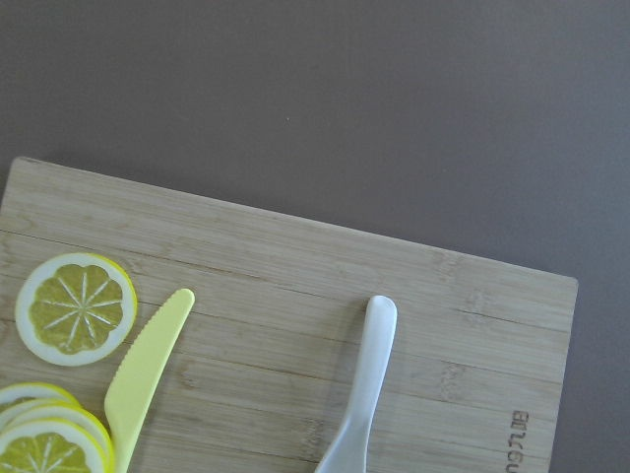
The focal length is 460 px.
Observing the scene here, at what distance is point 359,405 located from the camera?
245mm

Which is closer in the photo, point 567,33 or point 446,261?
point 446,261

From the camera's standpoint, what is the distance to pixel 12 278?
238mm

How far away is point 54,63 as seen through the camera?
0.870 feet

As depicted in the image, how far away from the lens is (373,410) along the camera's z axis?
24.7 centimetres

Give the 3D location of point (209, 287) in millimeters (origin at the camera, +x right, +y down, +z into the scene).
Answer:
(-59, 26, 252)

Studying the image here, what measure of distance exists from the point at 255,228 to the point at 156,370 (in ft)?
0.301

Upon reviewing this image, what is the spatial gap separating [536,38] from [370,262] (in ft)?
0.628

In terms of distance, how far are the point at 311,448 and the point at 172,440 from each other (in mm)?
75

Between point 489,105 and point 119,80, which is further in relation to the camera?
point 489,105

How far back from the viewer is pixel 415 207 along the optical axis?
285 mm

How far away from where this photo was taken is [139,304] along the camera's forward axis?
0.806 feet

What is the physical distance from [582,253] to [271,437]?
22.5 cm

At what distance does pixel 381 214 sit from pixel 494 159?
3.29 inches

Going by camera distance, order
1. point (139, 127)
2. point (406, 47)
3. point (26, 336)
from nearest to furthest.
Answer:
point (26, 336), point (139, 127), point (406, 47)

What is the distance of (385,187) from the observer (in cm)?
28.4

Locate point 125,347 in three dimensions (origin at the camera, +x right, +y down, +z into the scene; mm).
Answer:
(-100, 57, 242)

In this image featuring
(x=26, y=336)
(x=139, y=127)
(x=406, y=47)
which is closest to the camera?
(x=26, y=336)

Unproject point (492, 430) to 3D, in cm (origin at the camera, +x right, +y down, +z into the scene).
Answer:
(10.4, 11.2, 26.8)

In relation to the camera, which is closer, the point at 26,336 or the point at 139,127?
the point at 26,336

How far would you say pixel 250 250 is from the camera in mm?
257

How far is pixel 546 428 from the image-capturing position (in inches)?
10.74

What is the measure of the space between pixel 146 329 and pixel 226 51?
169 mm
